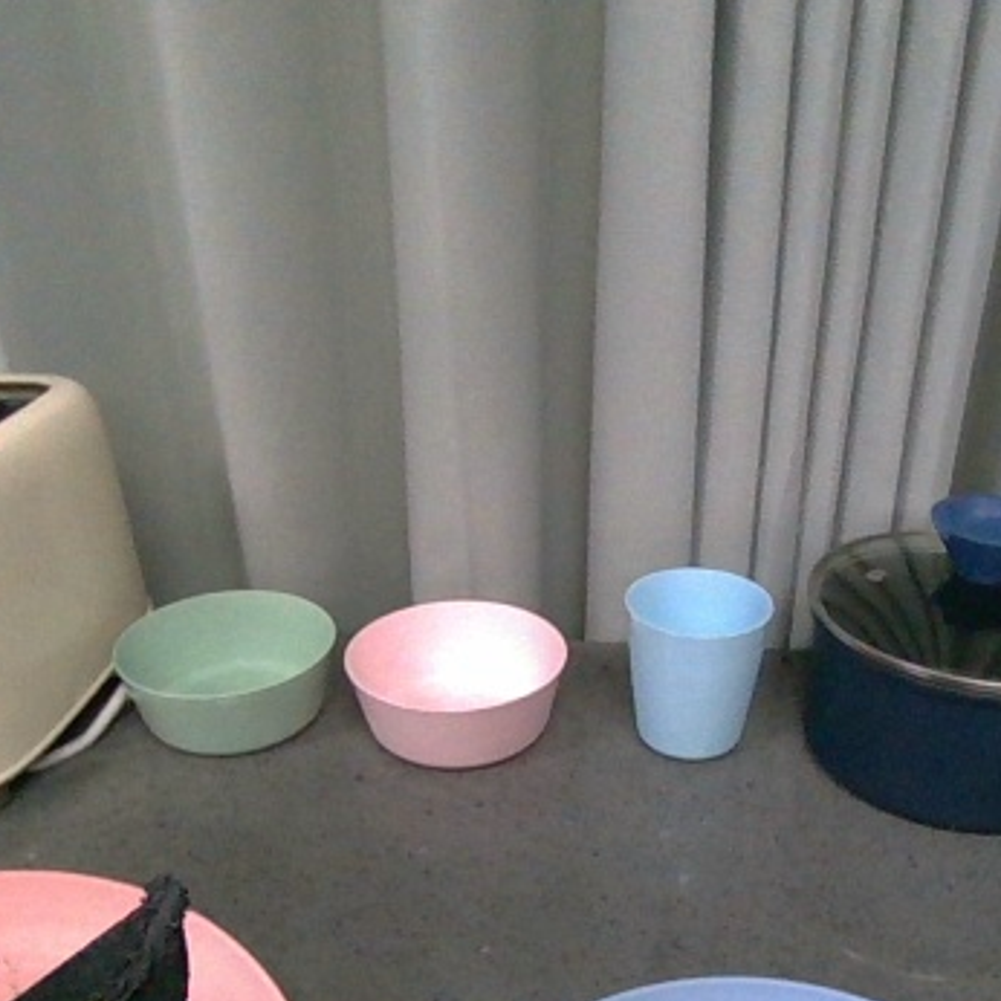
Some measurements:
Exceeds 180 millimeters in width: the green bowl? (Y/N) N
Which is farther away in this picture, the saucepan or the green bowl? the green bowl
